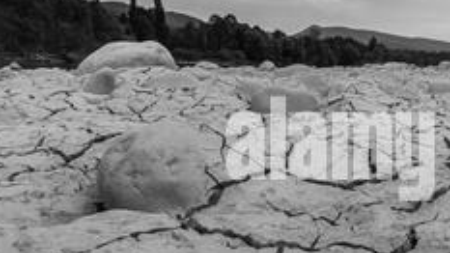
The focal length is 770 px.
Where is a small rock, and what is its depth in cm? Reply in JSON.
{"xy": [157, 170], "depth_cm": 124.8}
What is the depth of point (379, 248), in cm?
117.4
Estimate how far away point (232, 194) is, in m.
1.269
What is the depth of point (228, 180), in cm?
129.3
